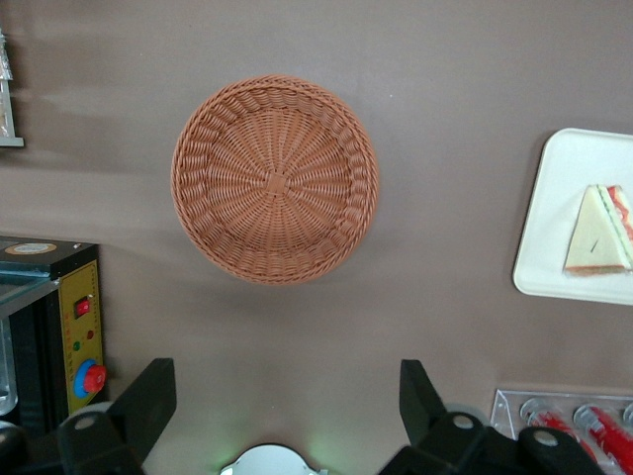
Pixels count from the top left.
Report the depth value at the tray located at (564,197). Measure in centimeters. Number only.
59.8

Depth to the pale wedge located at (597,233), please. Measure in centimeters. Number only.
56.4

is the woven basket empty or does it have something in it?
it's empty

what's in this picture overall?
A grey surface seen from above with a round wicker basket, a sandwich on a white plate, some red cans in a clear holder, a black and yellow machine, and black gripper fingers at the bottom edge.

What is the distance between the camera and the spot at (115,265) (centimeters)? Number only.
62.5

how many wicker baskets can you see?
There is one wicker basket.

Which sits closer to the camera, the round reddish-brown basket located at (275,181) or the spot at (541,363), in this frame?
round reddish-brown basket located at (275,181)

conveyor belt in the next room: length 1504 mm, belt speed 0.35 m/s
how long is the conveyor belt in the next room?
1504 mm

